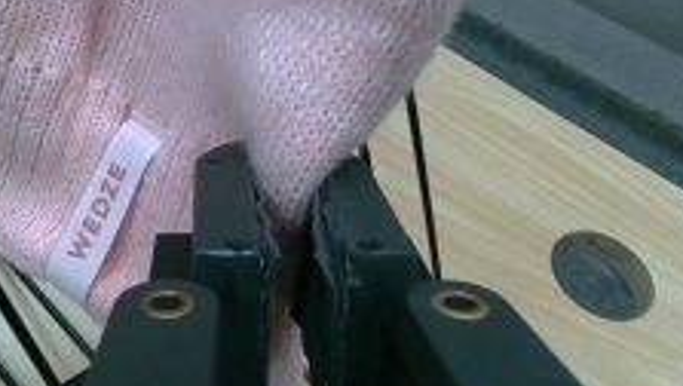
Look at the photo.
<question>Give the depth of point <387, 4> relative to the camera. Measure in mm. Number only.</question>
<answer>87</answer>
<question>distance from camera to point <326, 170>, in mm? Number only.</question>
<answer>96</answer>
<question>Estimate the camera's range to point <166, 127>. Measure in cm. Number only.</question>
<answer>13.5</answer>
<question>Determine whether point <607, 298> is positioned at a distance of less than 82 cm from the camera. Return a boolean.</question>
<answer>true</answer>
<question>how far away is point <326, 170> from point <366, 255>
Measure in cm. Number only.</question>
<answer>2.1</answer>
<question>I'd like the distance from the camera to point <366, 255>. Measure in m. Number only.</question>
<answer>0.079</answer>
